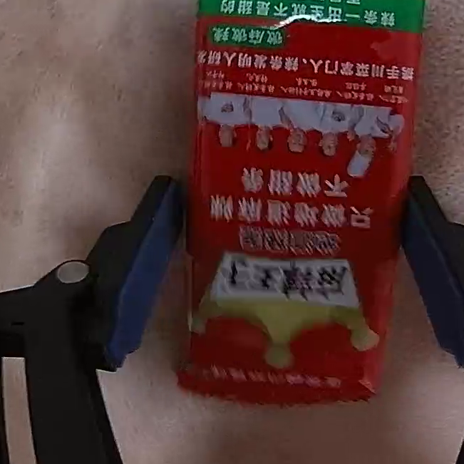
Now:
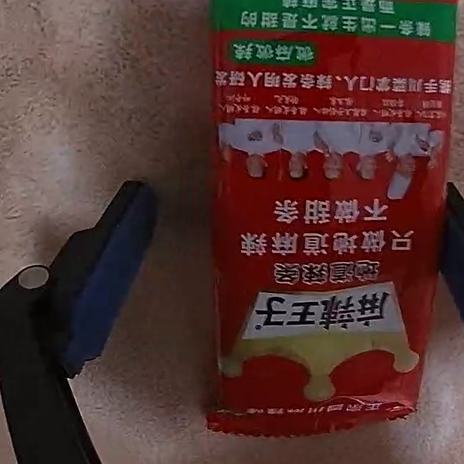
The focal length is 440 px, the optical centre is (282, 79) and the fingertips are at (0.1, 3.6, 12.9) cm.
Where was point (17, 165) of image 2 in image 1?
[22, 138]
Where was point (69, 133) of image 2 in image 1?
[67, 108]
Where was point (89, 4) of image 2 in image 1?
out of view
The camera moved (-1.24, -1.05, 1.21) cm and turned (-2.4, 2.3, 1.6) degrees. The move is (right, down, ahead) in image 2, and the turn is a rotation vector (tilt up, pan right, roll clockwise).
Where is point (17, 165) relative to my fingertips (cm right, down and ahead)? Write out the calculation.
In image 1: (22, 138)
Lens distortion: too large to triangulate
Depth by eye: about 12.4 cm
Right of the camera: about -8.7 cm
Down from the camera: about 2.8 cm
From the fingertips = (right, down, depth) - fingertips = (-8.7, 2.8, 12.4) - (0.1, 3.6, 12.9) = (-8.8, -0.8, -0.5) cm
Would the fingertips close on that exact spot? no
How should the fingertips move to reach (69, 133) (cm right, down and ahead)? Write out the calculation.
In image 1: (67, 108)
Lens distortion: large, but it has little effect on this depth
Corrected for the turn = (67, 108) rotated by (2.4, -2.3, -1.6) degrees = (46, 96)
Disparity in y = 96 - 133 = -37 px
Pixels from centre = 96 - 79 = 17 px
Depth = (focal length * move down - pixels from centre * move ahead) / disparity = (440 * (-1.05) - 17 * 1.21) / (-37) = (-462 - 20.57) / (-37) = -482.57 / (-37) = 13.0 cm
Right of the camera: about -6.8 cm
Down from the camera: about 1.8 cm
From the fingertips = (right, down, depth) - fingertips = (-6.8, 1.8, 13.0) - (0.1, 3.6, 12.9) = (-6.9, -1.8, 0.1) cm
Would the fingertips close on that exact spot? no
